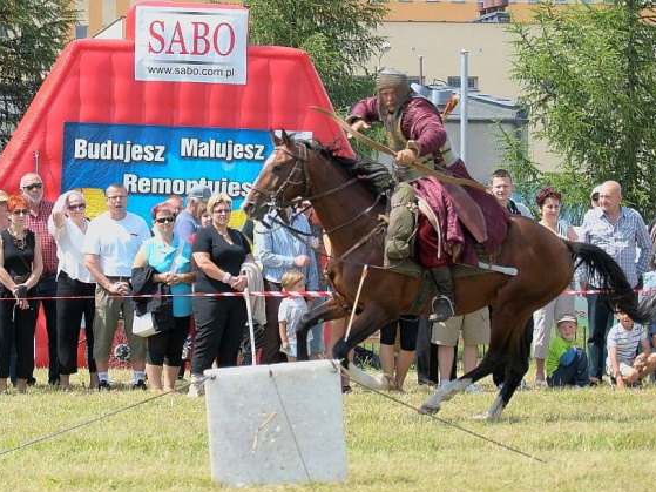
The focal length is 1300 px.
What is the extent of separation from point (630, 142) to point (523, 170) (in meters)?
2.57

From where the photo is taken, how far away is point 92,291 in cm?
1297

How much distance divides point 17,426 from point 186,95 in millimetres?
6625

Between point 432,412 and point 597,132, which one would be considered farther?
point 597,132

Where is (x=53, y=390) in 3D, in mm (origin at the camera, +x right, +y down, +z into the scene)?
(-2676, 1407, 12689)

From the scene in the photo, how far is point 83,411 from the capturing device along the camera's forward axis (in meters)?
10.8

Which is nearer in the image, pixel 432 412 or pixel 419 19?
pixel 432 412

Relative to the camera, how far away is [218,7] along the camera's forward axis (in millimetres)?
15688

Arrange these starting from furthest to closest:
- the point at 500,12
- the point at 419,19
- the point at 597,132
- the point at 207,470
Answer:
the point at 419,19 → the point at 500,12 → the point at 597,132 → the point at 207,470

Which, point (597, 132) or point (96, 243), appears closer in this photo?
point (96, 243)

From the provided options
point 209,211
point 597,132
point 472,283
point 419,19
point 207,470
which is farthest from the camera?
point 419,19

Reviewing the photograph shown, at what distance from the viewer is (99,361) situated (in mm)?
12968

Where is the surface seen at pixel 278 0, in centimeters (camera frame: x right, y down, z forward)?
(-117, -582, 3088)

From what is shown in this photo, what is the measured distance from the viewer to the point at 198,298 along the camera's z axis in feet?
39.7

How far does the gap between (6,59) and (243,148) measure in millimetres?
8133

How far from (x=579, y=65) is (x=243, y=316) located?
1431 cm

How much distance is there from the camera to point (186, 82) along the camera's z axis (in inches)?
614

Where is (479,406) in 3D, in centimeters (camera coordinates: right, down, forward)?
(130, 138, 1112)

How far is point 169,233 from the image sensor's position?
12.6m

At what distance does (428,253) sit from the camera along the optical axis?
9.82 meters

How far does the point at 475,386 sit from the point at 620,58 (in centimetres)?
1298

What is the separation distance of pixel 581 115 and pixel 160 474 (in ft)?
60.5

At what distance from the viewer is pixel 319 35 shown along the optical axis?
30.0 metres
